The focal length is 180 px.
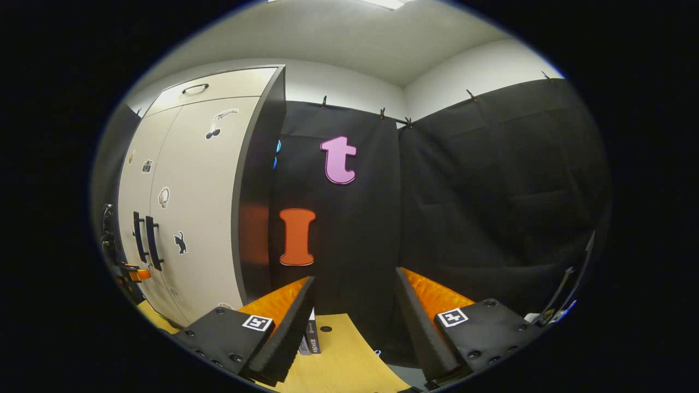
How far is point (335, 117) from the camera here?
2.748 feet

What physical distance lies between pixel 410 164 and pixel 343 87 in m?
1.143

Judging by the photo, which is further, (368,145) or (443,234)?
(368,145)

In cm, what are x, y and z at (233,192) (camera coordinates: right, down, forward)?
(-21.5, -1.6, 26.6)

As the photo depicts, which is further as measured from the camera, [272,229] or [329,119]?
[329,119]

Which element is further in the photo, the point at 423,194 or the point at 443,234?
the point at 423,194

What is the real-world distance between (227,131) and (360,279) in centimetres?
85.7

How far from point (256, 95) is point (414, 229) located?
2.902 feet

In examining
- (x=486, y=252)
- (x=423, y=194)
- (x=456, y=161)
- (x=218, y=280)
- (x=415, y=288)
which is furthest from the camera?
(x=423, y=194)

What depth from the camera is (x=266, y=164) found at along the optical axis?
47.3 centimetres

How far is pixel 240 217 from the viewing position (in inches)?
10.93

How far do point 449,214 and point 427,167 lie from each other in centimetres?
29.2

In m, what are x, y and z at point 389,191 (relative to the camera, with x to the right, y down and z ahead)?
(0.200, -0.055, 0.876)

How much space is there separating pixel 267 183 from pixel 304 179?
0.741 feet

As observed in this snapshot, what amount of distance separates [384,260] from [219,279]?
0.758 m

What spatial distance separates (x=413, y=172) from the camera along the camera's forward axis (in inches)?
34.58

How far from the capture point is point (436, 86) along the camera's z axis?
1.061m

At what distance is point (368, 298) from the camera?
0.788m

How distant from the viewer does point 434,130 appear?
2.558 feet

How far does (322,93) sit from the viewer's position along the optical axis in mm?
1225

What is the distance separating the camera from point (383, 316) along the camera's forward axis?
80.4cm

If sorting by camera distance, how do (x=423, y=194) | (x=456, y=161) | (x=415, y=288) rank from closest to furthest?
(x=415, y=288) → (x=456, y=161) → (x=423, y=194)

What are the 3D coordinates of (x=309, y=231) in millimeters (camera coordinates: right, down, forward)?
(-176, 153, 728)
